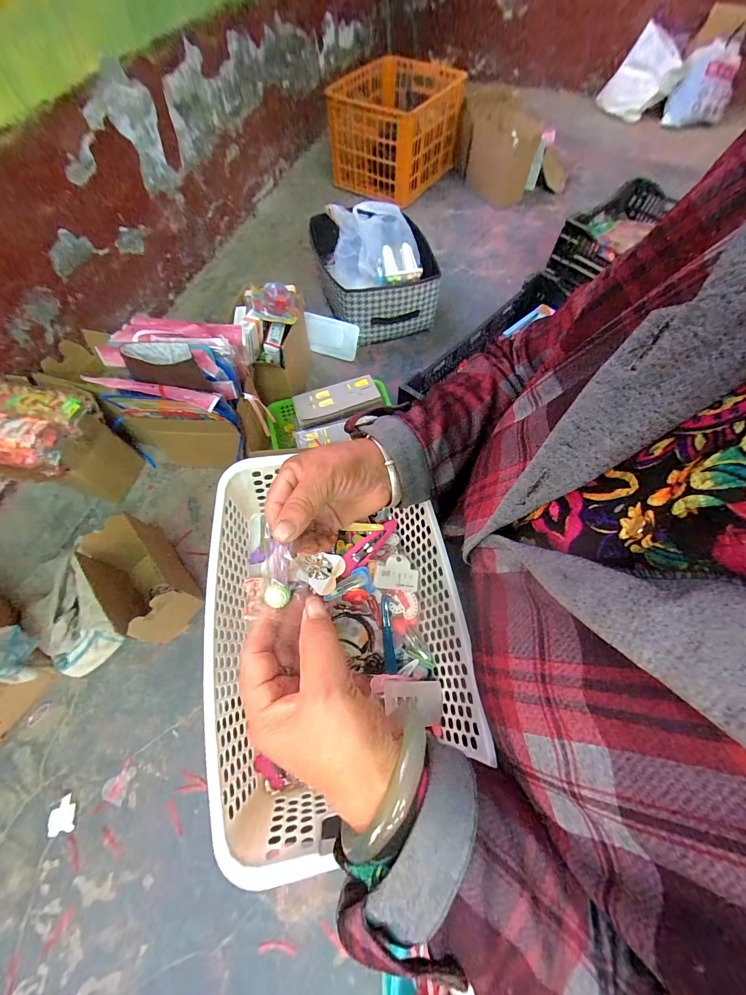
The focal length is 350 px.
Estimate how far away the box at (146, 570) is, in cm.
70.9
